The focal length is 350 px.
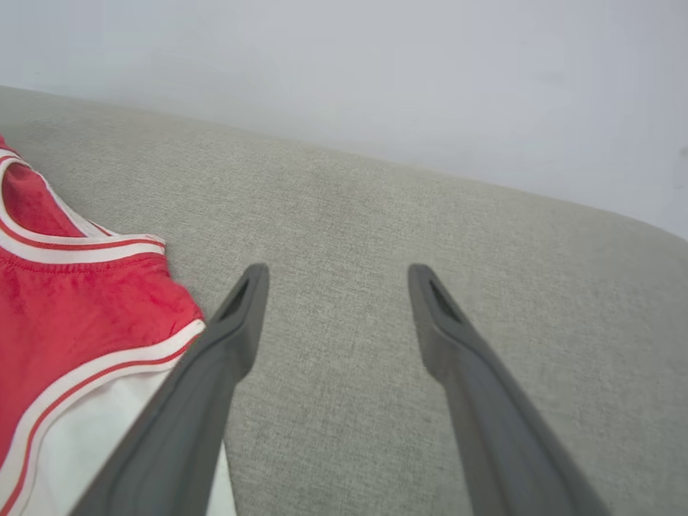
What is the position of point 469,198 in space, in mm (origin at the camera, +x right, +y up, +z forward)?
(122, 58, 341)

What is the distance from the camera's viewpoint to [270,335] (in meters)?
0.20

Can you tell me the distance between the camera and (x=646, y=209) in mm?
511

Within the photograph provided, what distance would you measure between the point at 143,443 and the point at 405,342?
169 millimetres

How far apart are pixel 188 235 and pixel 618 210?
59.5 cm

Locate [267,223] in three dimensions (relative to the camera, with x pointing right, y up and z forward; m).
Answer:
(-0.059, 0.027, 0.268)

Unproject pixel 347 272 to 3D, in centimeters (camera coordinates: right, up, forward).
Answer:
(0.2, -1.0, 24.2)

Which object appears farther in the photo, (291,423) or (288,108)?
(288,108)

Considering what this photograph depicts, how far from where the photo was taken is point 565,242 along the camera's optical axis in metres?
0.30

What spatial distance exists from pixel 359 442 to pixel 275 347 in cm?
6.7

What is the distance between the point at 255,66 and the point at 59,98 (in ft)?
0.89

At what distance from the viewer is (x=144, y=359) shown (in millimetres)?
178

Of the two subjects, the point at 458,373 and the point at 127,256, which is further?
the point at 127,256

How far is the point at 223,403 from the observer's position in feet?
0.24

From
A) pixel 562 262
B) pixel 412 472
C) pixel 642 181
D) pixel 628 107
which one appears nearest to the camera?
pixel 412 472

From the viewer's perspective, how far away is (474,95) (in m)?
0.48

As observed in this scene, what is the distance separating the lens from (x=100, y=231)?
0.24 m

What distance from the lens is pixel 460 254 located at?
0.27 meters

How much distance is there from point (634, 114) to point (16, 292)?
644 mm

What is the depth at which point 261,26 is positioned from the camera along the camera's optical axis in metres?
0.49

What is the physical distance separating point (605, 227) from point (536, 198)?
0.220 feet

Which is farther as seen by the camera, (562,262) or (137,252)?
(562,262)

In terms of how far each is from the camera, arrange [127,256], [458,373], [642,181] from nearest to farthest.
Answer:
[458,373]
[127,256]
[642,181]
